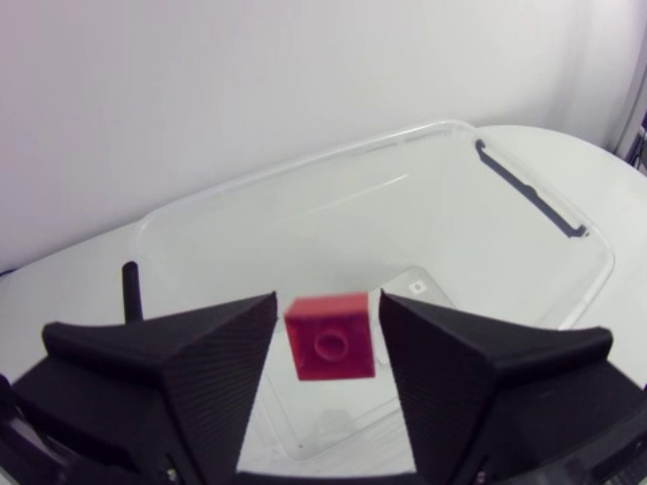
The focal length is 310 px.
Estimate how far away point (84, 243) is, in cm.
40.1
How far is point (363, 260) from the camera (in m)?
0.295
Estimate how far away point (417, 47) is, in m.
0.427
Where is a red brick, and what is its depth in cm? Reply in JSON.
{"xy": [333, 341], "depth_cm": 9.4}
